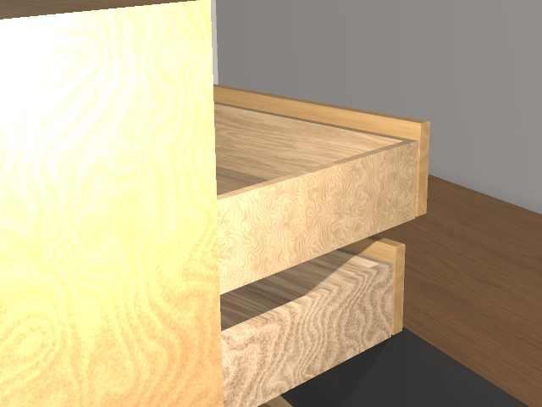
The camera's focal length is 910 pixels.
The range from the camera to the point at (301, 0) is 193.8 inches.
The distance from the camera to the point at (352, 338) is 27.8 inches.
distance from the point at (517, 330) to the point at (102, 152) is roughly 92.2 inches
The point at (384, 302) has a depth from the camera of 28.6 inches.
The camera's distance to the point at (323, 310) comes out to 26.5 inches.
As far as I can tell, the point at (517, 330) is 103.8 inches from the camera.
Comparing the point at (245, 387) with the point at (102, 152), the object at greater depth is the point at (245, 387).
